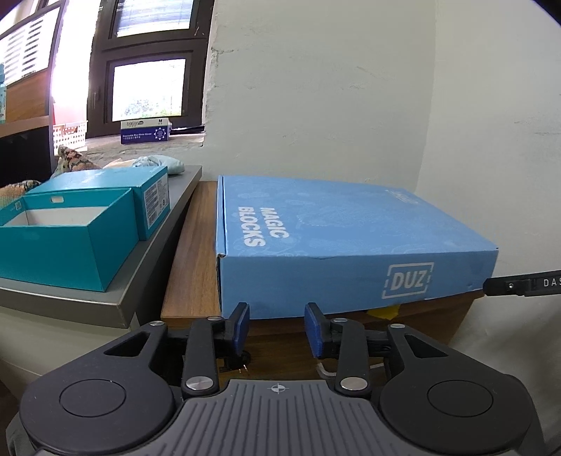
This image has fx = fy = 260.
Question: Judge whether point (313, 275) lies more than 40 centimetres away from the camera. Yes or no?
Answer: no

Question: Distance, point (136, 64) to point (282, 313)? Report lengths in centimetres.
Answer: about 162.2 centimetres

Question: Which sits in front relative to the camera, point (282, 313) or point (376, 202)?
Answer: point (282, 313)

